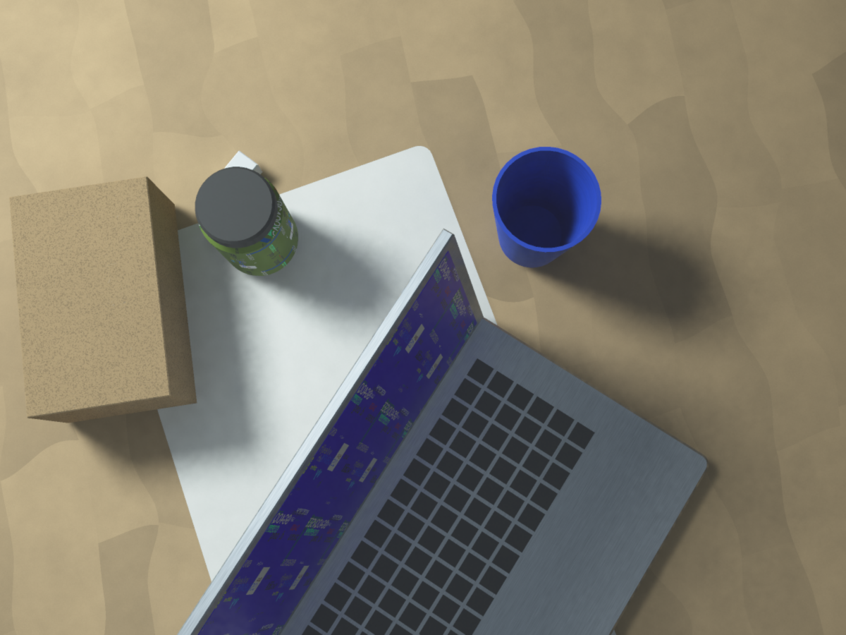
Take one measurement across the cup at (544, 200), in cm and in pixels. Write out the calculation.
True size ≈ 8.4 cm
Edges: (497, 232), (591, 169)
Size in the image = √((591 − 497)² + (232 − 169)²) = 113 px
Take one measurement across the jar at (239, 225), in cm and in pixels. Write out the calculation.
True size ≈ 6.3 cm
Edges: (210, 243), (282, 200)
Size in the image = √((282 − 210)² + (243 − 200)²) = 84 px
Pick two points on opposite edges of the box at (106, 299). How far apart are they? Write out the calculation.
True size ≈ 12.6 cm
Edges: (18, 309), (184, 291)
Size in the image = √((184 − 18)² + (309 − 291)²) = 167 px
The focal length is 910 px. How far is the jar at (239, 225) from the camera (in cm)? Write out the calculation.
Depth = focal length × true size / size in the image = 910 × 6.3 / 84 = 68.2 cm
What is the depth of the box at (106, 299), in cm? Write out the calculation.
Depth = focal length × true size / size in the image = 910 × 12.6 / 167 = 68.7 cm
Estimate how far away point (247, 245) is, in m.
0.670
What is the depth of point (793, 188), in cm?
77.3
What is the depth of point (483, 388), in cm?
73.6
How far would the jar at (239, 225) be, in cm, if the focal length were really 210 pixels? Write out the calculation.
Depth = focal length × true size / size in the image = 210 × 6.3 / 84 = 15.8 cm
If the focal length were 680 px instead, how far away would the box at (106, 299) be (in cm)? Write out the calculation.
Depth = focal length × true size / size in the image = 680 × 12.6 / 167 = 51.3 cm
